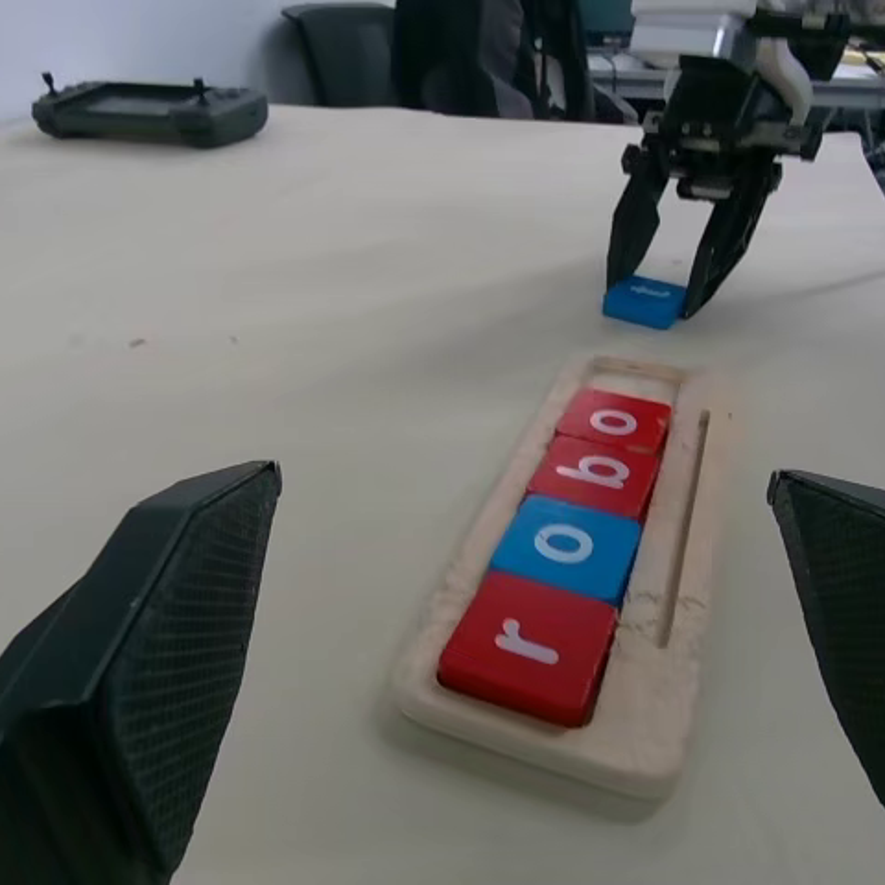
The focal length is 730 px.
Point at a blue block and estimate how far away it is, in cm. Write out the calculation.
Position in the image: (563, 544)
Edge pixels: (509, 528), (631, 565)
Apparent span = √((631 - 509)² + (565 - 528)²) = 127 px
Real span ≈ 3.5 cm
Distance = focal length · real span / apparent span = 730 · 3.5 / 127 = 20.1 cm
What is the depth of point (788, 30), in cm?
27.9
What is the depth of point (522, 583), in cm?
19.0
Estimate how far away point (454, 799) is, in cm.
15.3
